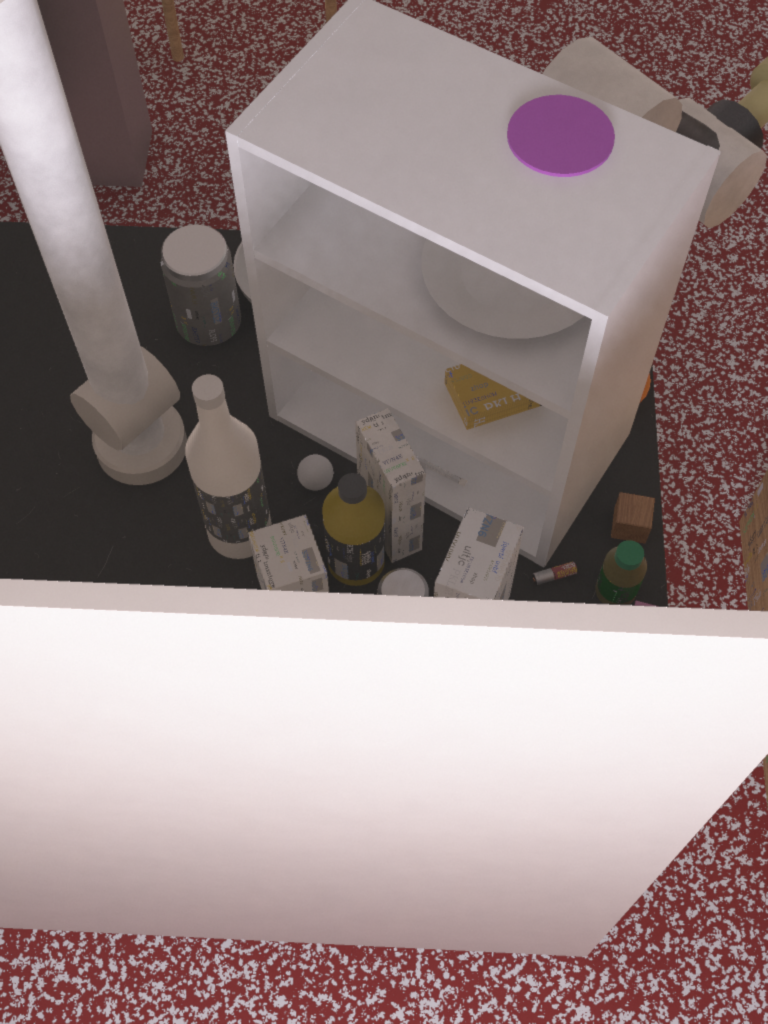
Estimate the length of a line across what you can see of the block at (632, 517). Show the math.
Actual size ≈ 4.3 cm
Edges: (614, 514), (651, 521)
Size in pixels = √((651 − 614)² + (521 − 514)²) = 38 px
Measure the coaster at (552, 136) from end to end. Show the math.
Actual size ≈ 9.6 cm
Edges: (507, 136), (614, 136)
Size in pixels = 614 − 507 = 107 px
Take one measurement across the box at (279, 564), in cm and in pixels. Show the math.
Actual size ≈ 6.9 cm
Edges: (257, 572), (319, 552)
Size in pixels = √((319 − 257)² + (572 − 552)²) = 65 px
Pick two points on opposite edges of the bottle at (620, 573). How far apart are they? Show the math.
Actual size ≈ 4.5 cm
Edges: (602, 566), (641, 581)
Size in pixels = √((641 − 602)² + (581 − 566)²) = 42 px
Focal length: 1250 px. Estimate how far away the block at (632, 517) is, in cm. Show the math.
Distance from the camera = focal length × actual size ÷ size in pixels = 1250 × 4.3 ÷ 38 = 141.4 cm
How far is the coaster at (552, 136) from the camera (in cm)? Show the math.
Distance from the camera = focal length × actual size ÷ size in pixels = 1250 × 9.6 ÷ 107 = 112.1 cm
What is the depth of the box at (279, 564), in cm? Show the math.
Distance from the camera = focal length × actual size ÷ size in pixels = 1250 × 6.9 ÷ 65 = 132.7 cm
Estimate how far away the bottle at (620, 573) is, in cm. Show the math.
Distance from the camera = focal length × actual size ÷ size in pixels = 1250 × 4.5 ÷ 42 = 133.9 cm
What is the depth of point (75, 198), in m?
1.11
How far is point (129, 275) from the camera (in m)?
1.65
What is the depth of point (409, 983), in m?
1.99
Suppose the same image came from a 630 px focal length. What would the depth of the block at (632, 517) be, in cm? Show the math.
Distance from the camera = focal length × actual size ÷ size in pixels = 630 × 4.3 ÷ 38 = 71.3 cm
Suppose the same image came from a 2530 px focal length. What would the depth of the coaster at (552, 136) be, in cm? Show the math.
Distance from the camera = focal length × actual size ÷ size in pixels = 2530 × 9.6 ÷ 107 = 227.0 cm
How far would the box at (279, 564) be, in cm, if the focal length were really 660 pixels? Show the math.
Distance from the camera = focal length × actual size ÷ size in pixels = 660 × 6.9 ÷ 65 = 70.1 cm
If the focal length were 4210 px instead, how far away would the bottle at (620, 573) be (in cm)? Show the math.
Distance from the camera = focal length × actual size ÷ size in pixels = 4210 × 4.5 ÷ 42 = 451.1 cm
